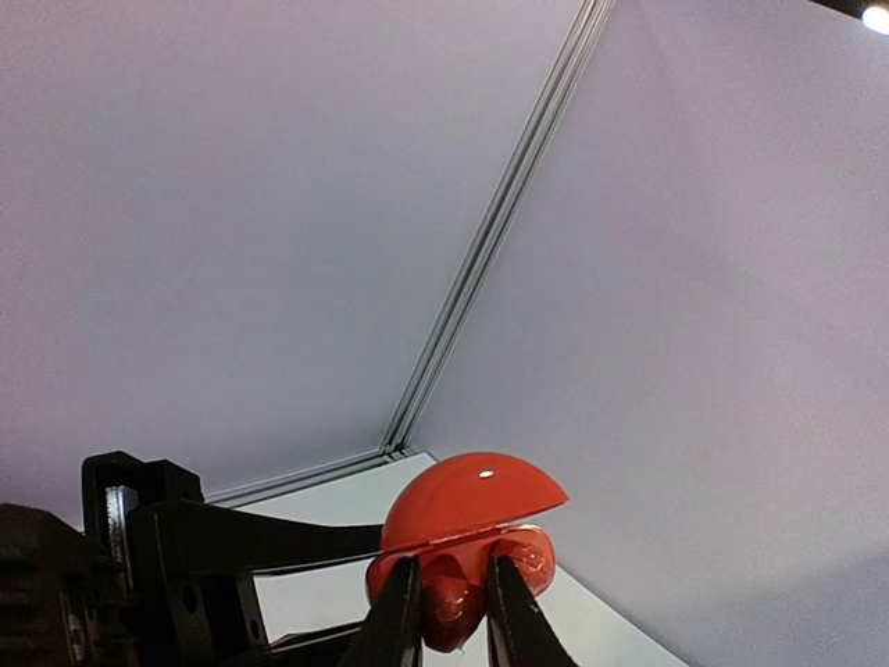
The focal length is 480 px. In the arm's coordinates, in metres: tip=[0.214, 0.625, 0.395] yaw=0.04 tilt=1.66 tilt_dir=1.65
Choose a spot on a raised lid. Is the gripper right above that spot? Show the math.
Raised lid: at (472, 503)
Going straight down, the gripper lands at: (452, 576)
Error right in the picture: about -0.002 m
Error up in the picture: about 0.007 m
Picture right, in the arm's axes = (cos(yaw), sin(yaw)) = (cos(0.04), sin(0.04)) = (0.999, 0.040)
Picture up, in the arm's axes = (-sin(yaw), cos(yaw)) = (-0.040, 0.999)
Move = error right * picture right + error up * picture up = -0.002 * (0.999, 0.040) + 0.007 * (-0.040, 0.999) = (-0.002, 0.007) m
Target = tip + move = (0.214, 0.625) + (-0.002, 0.007) = (0.212, 0.632) m
Length of the move = sqrt((-0.002)^2 + 0.007^2) = 0.007 m
Lined up (within 0.02 m)? 0.007 < 0.02, so yes
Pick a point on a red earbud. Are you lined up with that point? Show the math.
Red earbud: at (452, 612)
Going straight down, the gripper lands at: (452, 576)
Error right in the picture: about -0.001 m
Error up in the picture: about -0.011 m
Picture right, in the arm's axes = (cos(yaw), sin(yaw)) = (cos(0.04), sin(0.04)) = (0.999, 0.040)
Picture up, in the arm's axes = (-sin(yaw), cos(yaw)) = (-0.040, 0.999)
Move = error right * picture right + error up * picture up = -0.001 * (0.999, 0.040) + (-0.011) * (-0.040, 0.999) = (-0.001, -0.011) m
Target = tip + move = (0.214, 0.625) + (-0.001, -0.011) = (0.213, 0.614) m
Length of the move = sqrt((-0.001)^2 + (-0.011)^2) = 0.011 m
Lined up (within 0.02 m)? 0.011 < 0.02, so yes
